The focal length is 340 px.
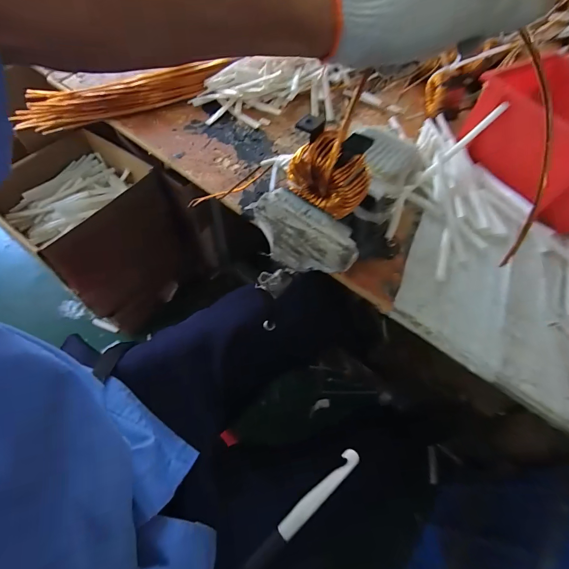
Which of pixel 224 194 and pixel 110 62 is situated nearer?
pixel 110 62

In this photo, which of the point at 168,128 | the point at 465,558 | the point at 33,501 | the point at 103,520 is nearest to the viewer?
the point at 33,501

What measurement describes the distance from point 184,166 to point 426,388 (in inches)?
37.54

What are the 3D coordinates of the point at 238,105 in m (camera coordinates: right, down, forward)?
(-0.080, -0.311, 0.568)

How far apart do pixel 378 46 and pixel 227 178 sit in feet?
1.017

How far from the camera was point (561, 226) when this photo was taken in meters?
0.467

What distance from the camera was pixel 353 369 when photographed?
3.933 feet

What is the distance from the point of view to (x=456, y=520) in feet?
2.967

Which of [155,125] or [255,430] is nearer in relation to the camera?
[155,125]

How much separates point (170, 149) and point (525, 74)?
52.2cm

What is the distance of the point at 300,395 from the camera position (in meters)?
1.181

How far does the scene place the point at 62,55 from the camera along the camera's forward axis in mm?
228

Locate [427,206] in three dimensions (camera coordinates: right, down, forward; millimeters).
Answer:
(203, -114, 495)

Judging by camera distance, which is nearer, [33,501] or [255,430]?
[33,501]

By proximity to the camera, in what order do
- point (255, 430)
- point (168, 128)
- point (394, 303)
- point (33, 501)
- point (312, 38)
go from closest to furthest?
point (312, 38), point (33, 501), point (394, 303), point (168, 128), point (255, 430)

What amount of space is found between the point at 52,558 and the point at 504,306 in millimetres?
508

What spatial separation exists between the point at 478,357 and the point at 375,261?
0.155 metres

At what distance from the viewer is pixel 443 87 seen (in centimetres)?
54.1

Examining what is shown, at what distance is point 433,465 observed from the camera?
3.693ft

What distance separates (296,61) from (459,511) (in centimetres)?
108.9

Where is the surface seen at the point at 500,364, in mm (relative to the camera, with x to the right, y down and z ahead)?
(235, 84, 396)

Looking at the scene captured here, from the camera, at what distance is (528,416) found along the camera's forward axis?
91.5cm

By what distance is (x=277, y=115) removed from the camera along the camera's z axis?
1.877 feet
